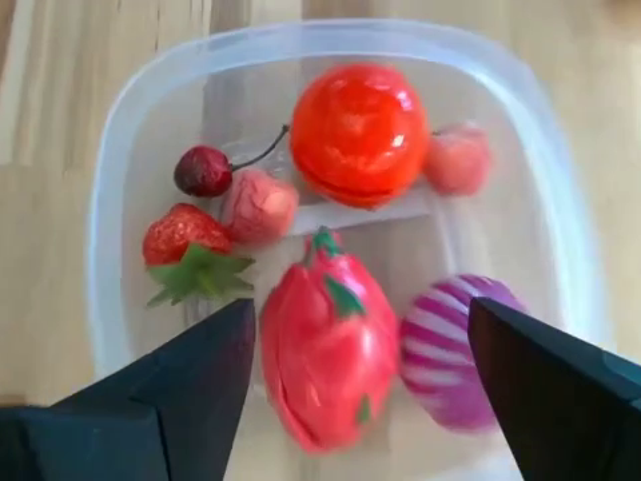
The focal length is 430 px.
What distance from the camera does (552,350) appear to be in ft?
0.246

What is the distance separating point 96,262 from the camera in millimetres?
175

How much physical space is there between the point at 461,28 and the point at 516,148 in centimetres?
6.6

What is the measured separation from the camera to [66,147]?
0.183 metres

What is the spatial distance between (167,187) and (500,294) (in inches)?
5.45

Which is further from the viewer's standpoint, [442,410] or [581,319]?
[581,319]

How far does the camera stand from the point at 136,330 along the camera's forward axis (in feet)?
0.563

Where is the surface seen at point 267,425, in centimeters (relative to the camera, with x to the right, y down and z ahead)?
(-2.1, 7.3, 17.0)

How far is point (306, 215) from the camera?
18.6 centimetres

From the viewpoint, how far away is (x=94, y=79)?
0.189m

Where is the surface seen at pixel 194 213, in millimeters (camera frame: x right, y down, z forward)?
(-47, -10, 162)

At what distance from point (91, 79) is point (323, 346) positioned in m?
0.156

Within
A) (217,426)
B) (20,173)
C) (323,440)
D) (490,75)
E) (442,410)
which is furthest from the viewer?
(490,75)

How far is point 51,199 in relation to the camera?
178mm

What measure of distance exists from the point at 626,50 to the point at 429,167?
0.459 feet

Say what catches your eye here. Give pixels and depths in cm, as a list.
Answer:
- cherry [207,170]: 16.8 cm
- red tomato [359,114]: 15.2 cm
- pink dragon fruit [327,338]: 12.8 cm
- strawberry [187,243]: 15.6 cm

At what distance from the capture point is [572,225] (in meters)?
0.199

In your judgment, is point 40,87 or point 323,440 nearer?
point 323,440
